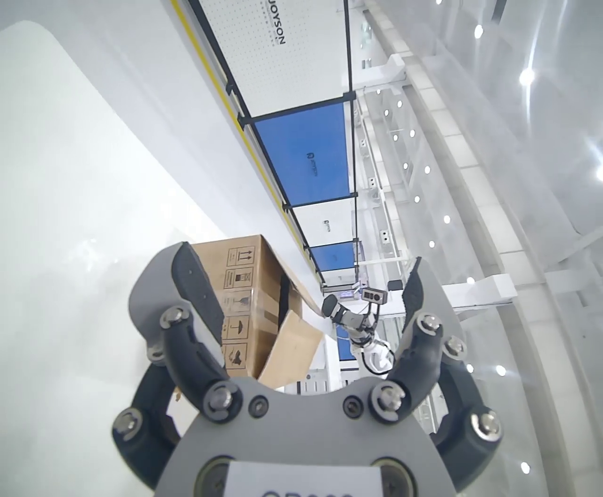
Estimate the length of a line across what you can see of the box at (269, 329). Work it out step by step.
Actual size ≈ 28.1 cm
Edges: (244, 237), (285, 384)
Size in the image = √((285 - 244)² + (384 - 237)²) = 153 px
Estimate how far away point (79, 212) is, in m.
0.255
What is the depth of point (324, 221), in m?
3.867
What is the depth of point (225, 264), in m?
0.397
